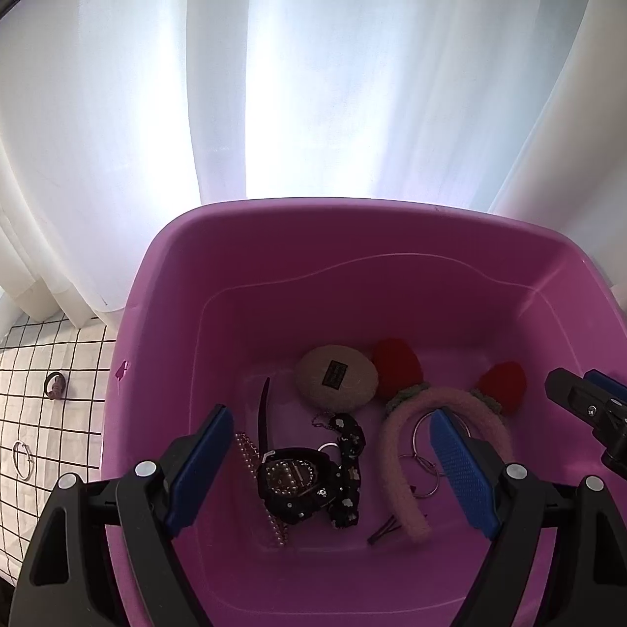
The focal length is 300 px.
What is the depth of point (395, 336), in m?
0.307
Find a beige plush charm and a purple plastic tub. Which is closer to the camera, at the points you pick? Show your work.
Beige plush charm: at (336, 378), depth ≈ 27.5 cm
Purple plastic tub: at (237, 287), depth ≈ 21.4 cm
Comparison: 21.4 < 27.5
Answer: purple plastic tub
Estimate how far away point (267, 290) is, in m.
0.225
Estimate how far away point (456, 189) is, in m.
0.210
